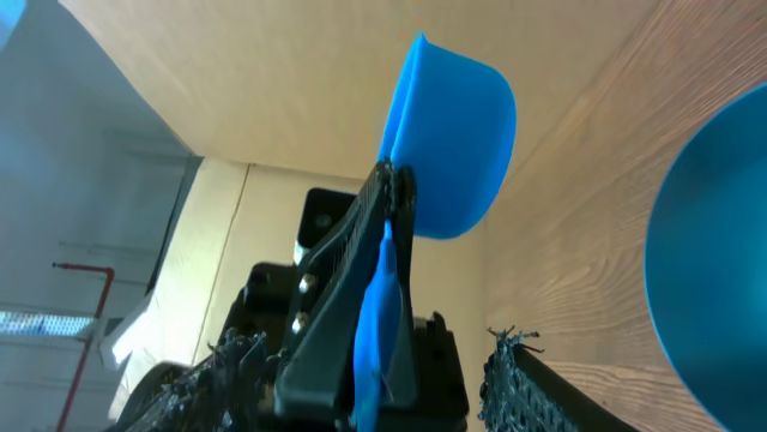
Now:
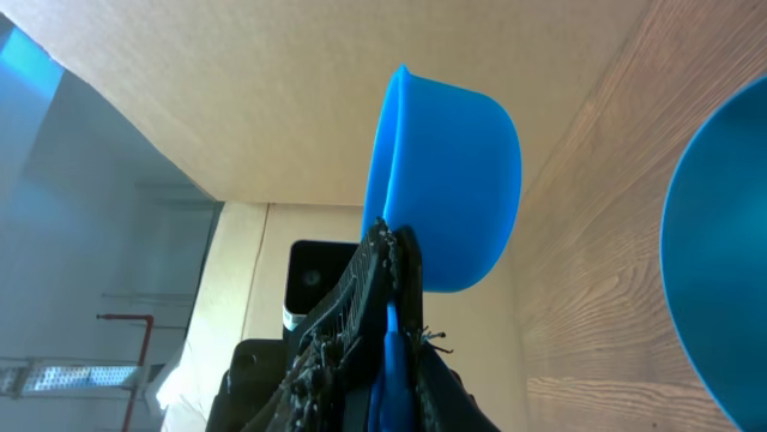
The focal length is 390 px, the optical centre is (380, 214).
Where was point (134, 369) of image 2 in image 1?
[91, 320]
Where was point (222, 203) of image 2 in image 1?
[200, 159]
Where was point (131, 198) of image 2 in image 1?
[98, 145]
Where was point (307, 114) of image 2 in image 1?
[303, 74]
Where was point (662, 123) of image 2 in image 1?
[652, 123]
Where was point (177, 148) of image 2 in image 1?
[161, 94]
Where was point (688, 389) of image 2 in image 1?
[641, 372]
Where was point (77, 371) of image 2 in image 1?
[29, 318]
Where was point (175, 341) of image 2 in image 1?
[135, 296]
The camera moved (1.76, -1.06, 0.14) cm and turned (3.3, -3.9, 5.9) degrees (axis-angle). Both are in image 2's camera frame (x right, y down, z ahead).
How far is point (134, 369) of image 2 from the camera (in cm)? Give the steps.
In image 1: (91, 320)
Lens distortion: small
Without the rotation = (91, 320) rotated by (-3.3, 3.9, -5.9) degrees = (138, 366)
Disparity in x = 138 − 134 = 4 px, too small to triangulate
Depth ≈ 296.5 cm
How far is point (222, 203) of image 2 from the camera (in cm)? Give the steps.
In image 1: (200, 159)
Lens distortion: small
Without the rotation = (200, 159) rotated by (-3.3, 3.9, -5.9) degrees = (229, 200)
Disparity in x = 229 − 222 = 7 px, too small to triangulate
Depth ≈ 108.6 cm
